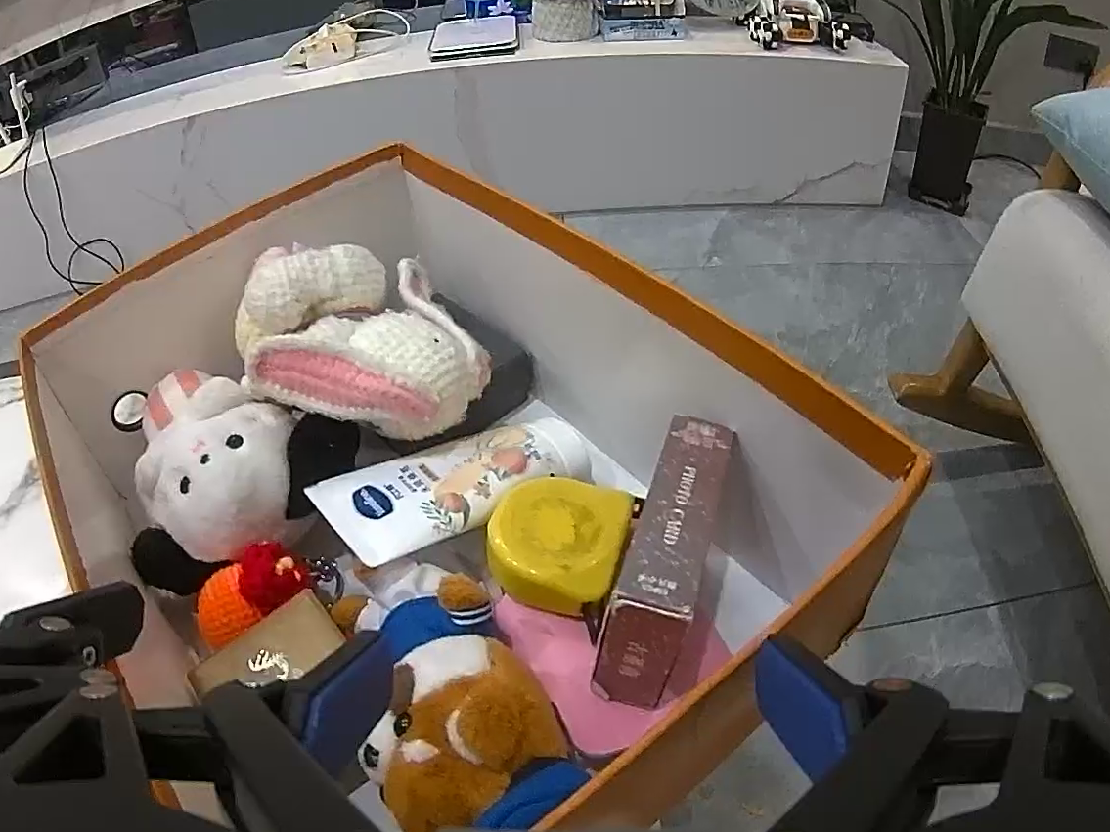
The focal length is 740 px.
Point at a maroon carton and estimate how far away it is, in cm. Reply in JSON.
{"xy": [651, 647], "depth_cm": 21.3}
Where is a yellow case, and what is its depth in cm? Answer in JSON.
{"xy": [559, 533], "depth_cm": 26.6}
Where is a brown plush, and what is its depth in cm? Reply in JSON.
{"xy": [467, 726], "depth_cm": 18.2}
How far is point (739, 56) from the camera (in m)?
1.052
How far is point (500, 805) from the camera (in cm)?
17.1
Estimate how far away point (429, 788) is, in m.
0.177
